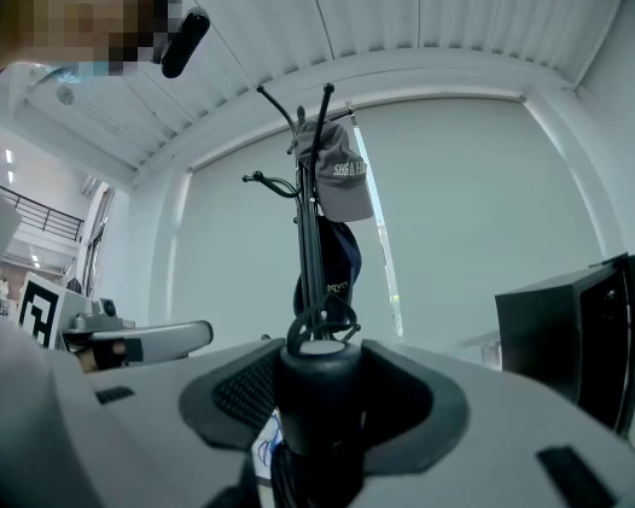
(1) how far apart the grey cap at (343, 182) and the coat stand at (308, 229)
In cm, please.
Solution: 12.5 centimetres
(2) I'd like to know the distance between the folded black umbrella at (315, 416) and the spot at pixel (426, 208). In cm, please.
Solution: 111.4 centimetres
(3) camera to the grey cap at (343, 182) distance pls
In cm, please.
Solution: 36.4 centimetres
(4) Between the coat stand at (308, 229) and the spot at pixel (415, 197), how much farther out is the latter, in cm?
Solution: 57.2 centimetres
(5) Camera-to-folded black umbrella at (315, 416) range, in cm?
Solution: 8.1 centimetres
